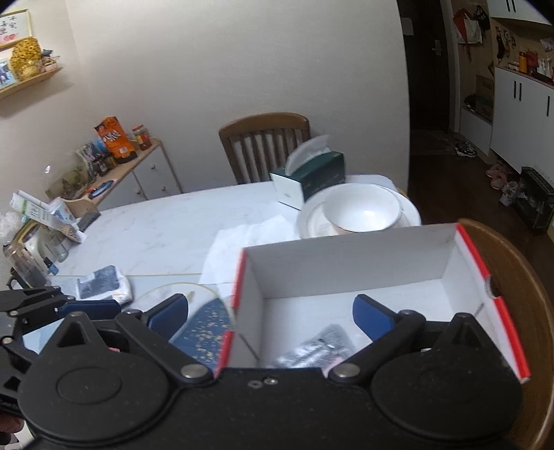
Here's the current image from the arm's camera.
What is the distance between the table seen at (166, 228) and the white packet seen at (104, 282), measured point to point, in m?

0.215 metres

Which is the far one, the white packet seen at (104, 282) or the table seen at (166, 228)?

The table

checking depth order, the spot at pixel (159, 393) or the spot at pixel (380, 295) nearer the camera?

The spot at pixel (159, 393)

What's the 3D distance the spot at pixel (363, 102) to the spot at pixel (380, 295), in m?

1.019 metres

Is the spot at pixel (320, 345) more in the foreground than the spot at pixel (173, 249)?

Yes

what is distance of the spot at pixel (157, 235) to the camera
(Unit: m)

0.588 metres

Depth estimate for the spot at pixel (363, 102), please. (Unit: m)

1.023 metres

What is the direct line distance between the spot at pixel (173, 249) and the spot at pixel (320, 345), in m?

0.375 metres

